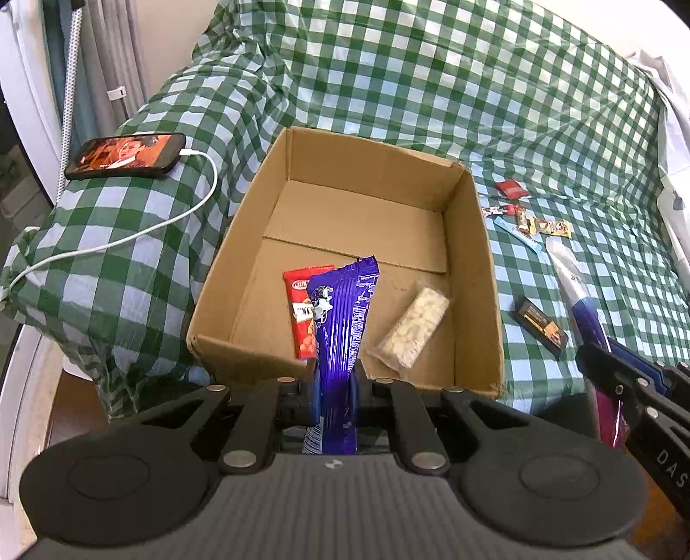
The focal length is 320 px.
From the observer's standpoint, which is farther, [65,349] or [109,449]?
[65,349]

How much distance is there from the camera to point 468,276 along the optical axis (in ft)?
1.224

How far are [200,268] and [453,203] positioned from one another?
1.248 ft

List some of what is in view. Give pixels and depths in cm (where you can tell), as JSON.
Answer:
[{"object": "red peanut sachet", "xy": [300, 315], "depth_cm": 36.4}, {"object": "open brown cardboard box", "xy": [479, 267], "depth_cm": 34.8}, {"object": "lit screen", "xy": [124, 156], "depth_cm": 29.7}, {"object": "long purple foil snack packet", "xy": [343, 328], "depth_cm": 14.0}, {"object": "clear-wrapped pale crumbly bar", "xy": [411, 328]}]

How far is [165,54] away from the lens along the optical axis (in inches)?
27.10

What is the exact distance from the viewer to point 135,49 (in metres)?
0.618

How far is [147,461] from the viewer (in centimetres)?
5.1

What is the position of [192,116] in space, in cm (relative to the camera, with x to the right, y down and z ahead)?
(-20.7, -24.6, 38.3)

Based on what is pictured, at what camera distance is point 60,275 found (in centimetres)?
21.2

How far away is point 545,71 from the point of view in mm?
511

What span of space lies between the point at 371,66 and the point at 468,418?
2.352ft

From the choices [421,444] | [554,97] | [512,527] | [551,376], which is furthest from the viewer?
[554,97]

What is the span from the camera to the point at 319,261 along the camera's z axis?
42.4 centimetres

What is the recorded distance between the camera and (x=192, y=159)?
35.3 cm

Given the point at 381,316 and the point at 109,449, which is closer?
the point at 109,449

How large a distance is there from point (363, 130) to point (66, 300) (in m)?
0.645

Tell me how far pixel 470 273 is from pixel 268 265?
0.838 ft

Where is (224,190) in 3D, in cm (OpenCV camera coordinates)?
(-16.8, -14.6, 45.0)
